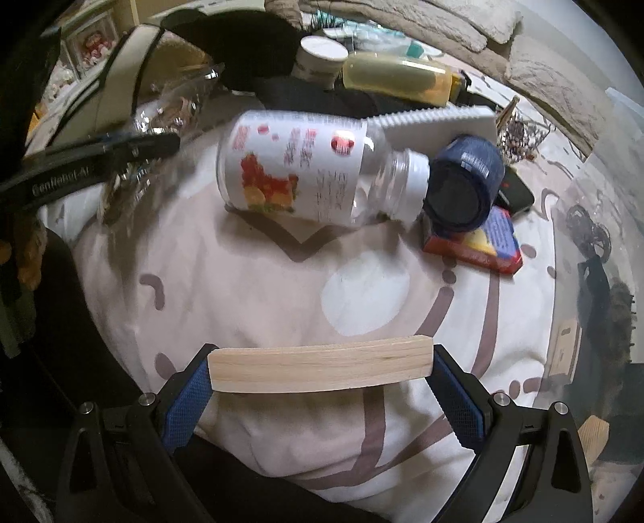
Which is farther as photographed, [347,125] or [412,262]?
[412,262]

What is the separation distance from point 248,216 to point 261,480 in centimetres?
16.4

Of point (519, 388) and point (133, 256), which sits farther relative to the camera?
point (133, 256)

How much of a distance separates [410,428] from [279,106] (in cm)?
22.0

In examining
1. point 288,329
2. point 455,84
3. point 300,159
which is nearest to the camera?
point 300,159

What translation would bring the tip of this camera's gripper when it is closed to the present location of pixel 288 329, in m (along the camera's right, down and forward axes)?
(-0.021, -0.008, 0.003)

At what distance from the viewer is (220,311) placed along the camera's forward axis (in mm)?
133

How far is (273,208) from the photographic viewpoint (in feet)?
0.41

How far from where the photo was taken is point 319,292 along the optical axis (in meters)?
0.14

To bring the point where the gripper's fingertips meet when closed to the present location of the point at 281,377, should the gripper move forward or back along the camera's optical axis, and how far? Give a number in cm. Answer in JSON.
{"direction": "back", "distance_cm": 3.5}

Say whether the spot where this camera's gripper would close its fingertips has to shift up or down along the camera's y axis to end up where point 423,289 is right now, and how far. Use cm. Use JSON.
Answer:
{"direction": "up", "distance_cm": 2.9}

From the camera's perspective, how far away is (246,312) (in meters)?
0.13

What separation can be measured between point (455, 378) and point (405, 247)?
0.10 meters

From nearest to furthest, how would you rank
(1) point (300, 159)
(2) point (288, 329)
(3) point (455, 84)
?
(1) point (300, 159) → (2) point (288, 329) → (3) point (455, 84)

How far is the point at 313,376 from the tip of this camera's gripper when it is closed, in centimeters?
3.5

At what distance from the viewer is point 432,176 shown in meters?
0.12

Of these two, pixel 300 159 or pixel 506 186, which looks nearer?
pixel 300 159

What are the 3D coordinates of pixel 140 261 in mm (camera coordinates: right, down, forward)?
(-131, -11, 140)

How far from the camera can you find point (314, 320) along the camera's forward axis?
0.444 feet

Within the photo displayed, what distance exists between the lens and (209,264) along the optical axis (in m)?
0.14

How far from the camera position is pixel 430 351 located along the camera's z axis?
9.8 centimetres

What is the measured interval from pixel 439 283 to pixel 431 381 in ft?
0.24

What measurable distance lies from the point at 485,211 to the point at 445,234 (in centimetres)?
3.5

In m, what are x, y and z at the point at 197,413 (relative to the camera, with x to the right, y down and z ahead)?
(-0.051, 0.054, 0.079)

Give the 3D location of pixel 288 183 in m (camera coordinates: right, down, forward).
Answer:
(-0.017, -0.044, 0.110)

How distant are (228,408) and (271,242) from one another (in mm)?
102

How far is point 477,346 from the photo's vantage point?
133 millimetres
